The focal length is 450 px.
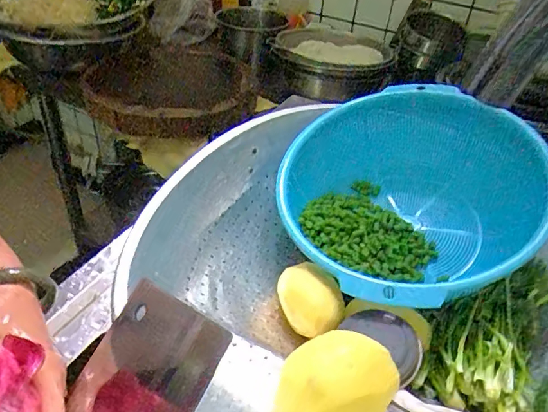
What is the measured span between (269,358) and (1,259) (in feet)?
0.757

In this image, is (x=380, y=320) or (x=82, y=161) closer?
(x=380, y=320)

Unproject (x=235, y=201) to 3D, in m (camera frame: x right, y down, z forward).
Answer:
(-0.049, -0.005, 0.578)

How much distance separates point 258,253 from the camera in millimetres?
562

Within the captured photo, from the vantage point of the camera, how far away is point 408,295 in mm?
438

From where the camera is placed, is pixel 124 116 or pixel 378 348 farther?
pixel 124 116

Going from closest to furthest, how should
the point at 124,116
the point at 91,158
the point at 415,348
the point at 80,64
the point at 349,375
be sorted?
the point at 349,375 → the point at 415,348 → the point at 124,116 → the point at 80,64 → the point at 91,158

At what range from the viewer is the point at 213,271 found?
507mm

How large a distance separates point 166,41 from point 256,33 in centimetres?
30.9

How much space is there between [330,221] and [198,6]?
0.855 meters

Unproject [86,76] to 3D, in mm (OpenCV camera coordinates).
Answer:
(-462, -320, 1106)

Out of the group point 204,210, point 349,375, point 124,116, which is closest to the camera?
point 349,375

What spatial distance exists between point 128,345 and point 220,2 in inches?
42.94

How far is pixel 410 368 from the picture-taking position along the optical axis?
0.416m

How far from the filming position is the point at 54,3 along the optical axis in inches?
41.59

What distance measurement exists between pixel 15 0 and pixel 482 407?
1271 mm

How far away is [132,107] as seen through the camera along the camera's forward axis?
93.5 centimetres

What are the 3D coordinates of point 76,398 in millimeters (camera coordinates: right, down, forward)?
(-134, 130, 304)

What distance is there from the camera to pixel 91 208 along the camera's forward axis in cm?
150.1

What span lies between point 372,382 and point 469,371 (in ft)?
0.403

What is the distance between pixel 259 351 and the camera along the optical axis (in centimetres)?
39.9

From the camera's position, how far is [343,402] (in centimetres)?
30.8

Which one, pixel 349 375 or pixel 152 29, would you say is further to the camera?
pixel 152 29
